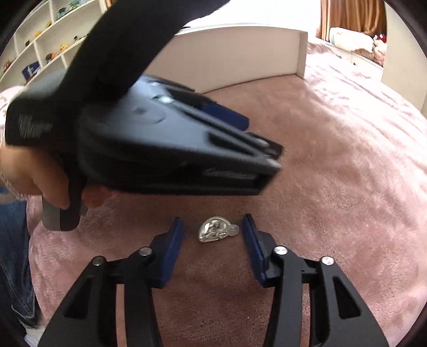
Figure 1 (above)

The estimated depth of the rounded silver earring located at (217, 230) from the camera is 4.5 inches.
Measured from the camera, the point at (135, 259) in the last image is 2.7 inches away.
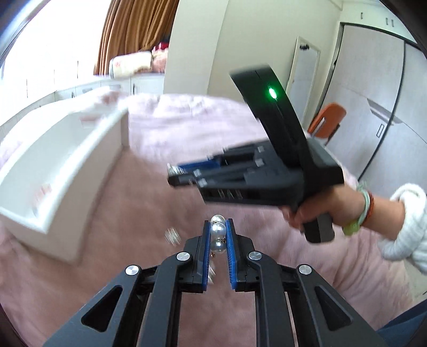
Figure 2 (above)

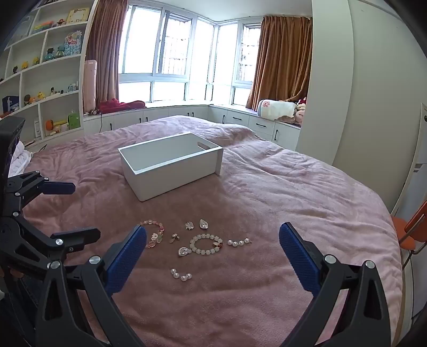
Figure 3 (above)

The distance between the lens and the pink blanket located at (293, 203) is 18.6 inches.
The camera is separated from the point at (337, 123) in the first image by 6.2 inches.
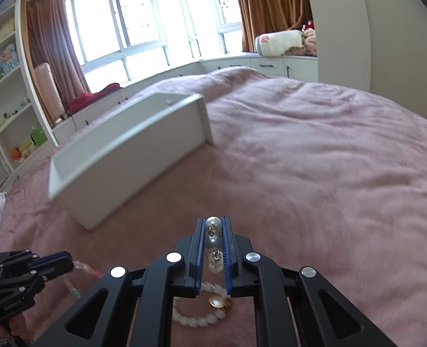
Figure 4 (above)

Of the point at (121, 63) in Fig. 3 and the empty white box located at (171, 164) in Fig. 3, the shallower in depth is the empty white box located at (171, 164) in Fig. 3.
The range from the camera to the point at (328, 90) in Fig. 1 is 8.5 inches.
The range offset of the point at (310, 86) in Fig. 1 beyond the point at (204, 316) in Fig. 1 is 5.4 inches.
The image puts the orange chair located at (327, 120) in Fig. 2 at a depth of 33.7 inches.
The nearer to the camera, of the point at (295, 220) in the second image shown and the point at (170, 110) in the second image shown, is the point at (295, 220) in the second image shown.
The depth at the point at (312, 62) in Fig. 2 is 48.3 inches.
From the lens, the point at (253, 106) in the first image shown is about 7.3 inches away.
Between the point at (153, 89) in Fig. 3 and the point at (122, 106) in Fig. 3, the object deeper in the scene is the point at (153, 89) in Fig. 3.
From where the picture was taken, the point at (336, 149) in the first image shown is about 5.4 inches away.
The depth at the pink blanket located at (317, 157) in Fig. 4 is 10.7 inches.
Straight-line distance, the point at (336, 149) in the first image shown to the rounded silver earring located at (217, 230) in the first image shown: 5.7 inches.
